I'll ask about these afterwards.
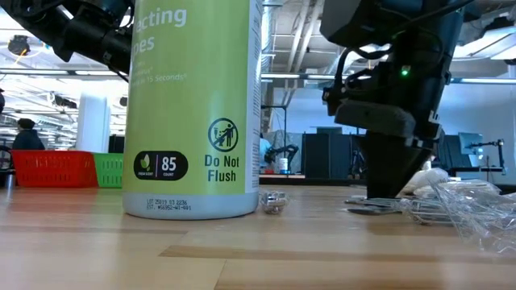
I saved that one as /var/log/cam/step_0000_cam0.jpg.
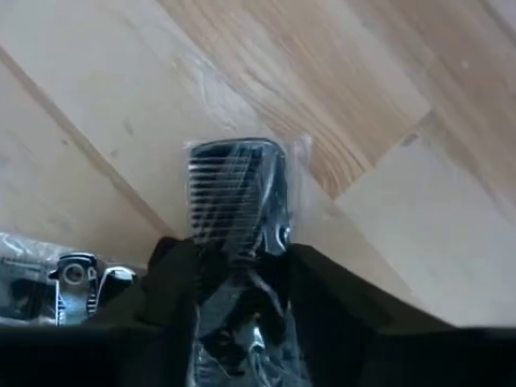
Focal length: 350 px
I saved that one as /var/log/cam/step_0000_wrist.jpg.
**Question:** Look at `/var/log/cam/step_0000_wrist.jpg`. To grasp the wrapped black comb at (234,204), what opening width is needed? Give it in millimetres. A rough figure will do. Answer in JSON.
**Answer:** {"answer_mm": 26}

